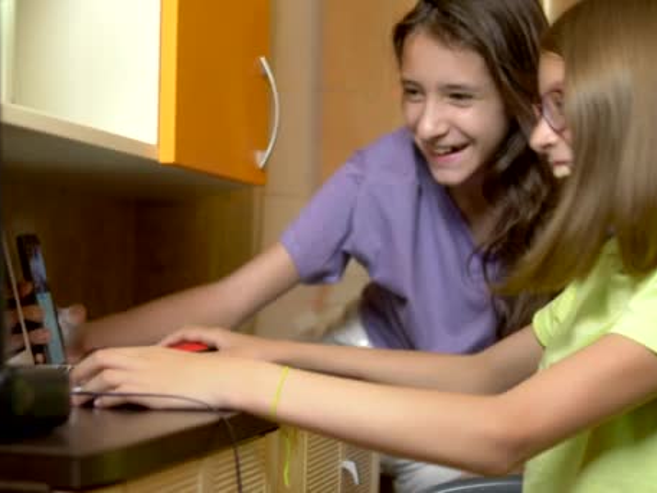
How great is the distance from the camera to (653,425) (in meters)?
0.80

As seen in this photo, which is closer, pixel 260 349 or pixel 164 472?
pixel 164 472

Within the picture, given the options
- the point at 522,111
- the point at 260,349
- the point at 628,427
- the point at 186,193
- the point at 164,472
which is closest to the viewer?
the point at 164,472

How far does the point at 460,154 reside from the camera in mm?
1292

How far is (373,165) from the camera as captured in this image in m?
1.39

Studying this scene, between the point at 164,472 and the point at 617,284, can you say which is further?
the point at 617,284

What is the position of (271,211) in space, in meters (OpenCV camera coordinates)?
(-0.11, -0.07, 1.71)

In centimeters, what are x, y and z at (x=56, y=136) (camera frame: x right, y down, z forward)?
(-26, -10, 85)

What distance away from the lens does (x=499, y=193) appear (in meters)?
1.33

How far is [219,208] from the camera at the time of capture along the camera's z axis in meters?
1.65

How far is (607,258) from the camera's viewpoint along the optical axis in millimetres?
906

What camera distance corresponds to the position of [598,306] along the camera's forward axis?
2.92 feet

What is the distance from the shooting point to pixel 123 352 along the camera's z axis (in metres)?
0.74

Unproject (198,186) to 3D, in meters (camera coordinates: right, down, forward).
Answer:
(-0.20, -0.09, 1.38)

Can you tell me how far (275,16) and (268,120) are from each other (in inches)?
16.5

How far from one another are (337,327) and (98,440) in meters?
0.95

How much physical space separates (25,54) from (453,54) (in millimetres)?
569

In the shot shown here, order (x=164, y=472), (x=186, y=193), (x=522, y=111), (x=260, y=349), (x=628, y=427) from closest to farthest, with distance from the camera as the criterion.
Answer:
1. (x=164, y=472)
2. (x=628, y=427)
3. (x=260, y=349)
4. (x=522, y=111)
5. (x=186, y=193)

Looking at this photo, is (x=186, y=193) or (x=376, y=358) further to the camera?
(x=186, y=193)

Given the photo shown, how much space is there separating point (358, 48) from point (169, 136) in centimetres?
83

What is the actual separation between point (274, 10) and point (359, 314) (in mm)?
624

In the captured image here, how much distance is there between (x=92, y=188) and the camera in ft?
4.45

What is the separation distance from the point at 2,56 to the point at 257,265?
45cm
